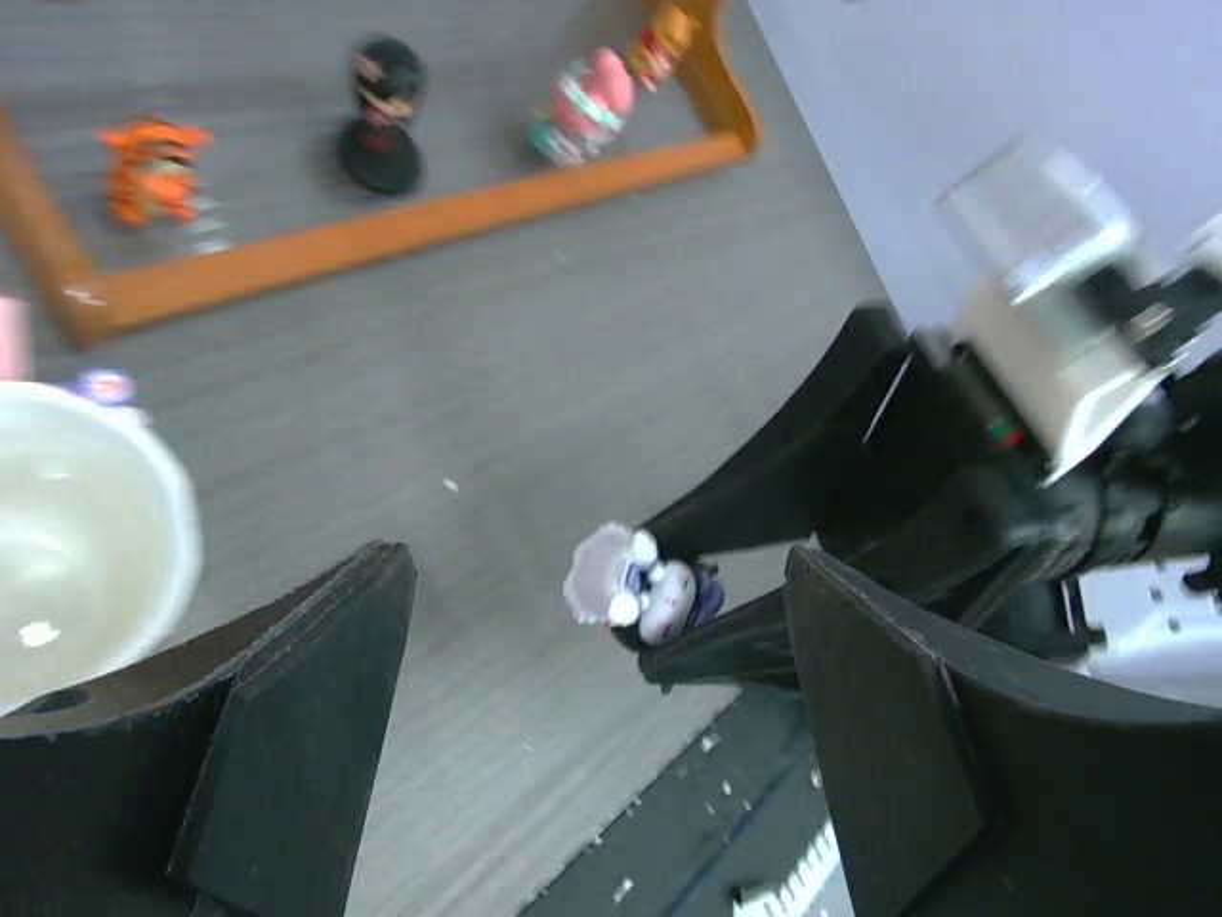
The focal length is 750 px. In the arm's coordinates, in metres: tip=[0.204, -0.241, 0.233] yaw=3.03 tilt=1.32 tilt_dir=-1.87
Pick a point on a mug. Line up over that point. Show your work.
Mug: at (100, 516)
Going straight down, the gripper lands at: (289, 662)
Gap right in the image: about -0.079 m
Gap up in the image: about 0.036 m
Image right, in the arm's axes = (cos(yaw), sin(yaw)) = (cos(3.03), sin(3.03)) = (-0.994, 0.111)
Image up, in the arm's axes = (-sin(yaw), cos(yaw)) = (-0.111, -0.994)
Move = gap right * image right + gap up * image up = -0.079 * (-0.994, 0.111) + 0.036 * (-0.111, -0.994) = (0.075, -0.045) m
New position = tip + move = (0.204, -0.241) + (0.075, -0.045) = (0.279, -0.286) m
Length of the move = sqrt(0.075^2 + (-0.045)^2) = 0.087 m
Lined up to begin with (within 0.02 m)? 0.087 >= 0.02, so no
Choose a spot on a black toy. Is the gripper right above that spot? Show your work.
Black toy: at (379, 153)
Going straight down, the gripper lands at: (289, 662)
Gap right in the image: about -0.002 m
Gap up in the image: about 0.244 m
Image right, in the arm's axes = (cos(yaw), sin(yaw)) = (cos(3.03), sin(3.03)) = (-0.994, 0.111)
Image up, in the arm's axes = (-sin(yaw), cos(yaw)) = (-0.111, -0.994)
Move = gap right * image right + gap up * image up = -0.002 * (-0.994, 0.111) + 0.244 * (-0.111, -0.994) = (-0.025, -0.243) m
New position = tip + move = (0.204, -0.241) + (-0.025, -0.243) = (0.179, -0.484) m
Length of the move = sqrt((-0.025)^2 + (-0.243)^2) = 0.244 m
Lined up (within 0.02 m)? 0.244 >= 0.02, so no
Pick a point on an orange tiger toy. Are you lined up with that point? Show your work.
Orange tiger toy: at (149, 182)
Going straight down, the gripper lands at: (289, 662)
Gap right in the image: about -0.090 m
Gap up in the image: about 0.159 m
Image right, in the arm's axes = (cos(yaw), sin(yaw)) = (cos(3.03), sin(3.03)) = (-0.994, 0.111)
Image up, in the arm's axes = (-sin(yaw), cos(yaw)) = (-0.111, -0.994)
Move = gap right * image right + gap up * image up = -0.090 * (-0.994, 0.111) + 0.159 * (-0.111, -0.994) = (0.072, -0.168) m
New position = tip + move = (0.204, -0.241) + (0.072, -0.168) = (0.276, -0.409) m
Length of the move = sqrt(0.072^2 + (-0.168)^2) = 0.183 m
Lined up (within 0.02 m)? 0.183 >= 0.02, so no
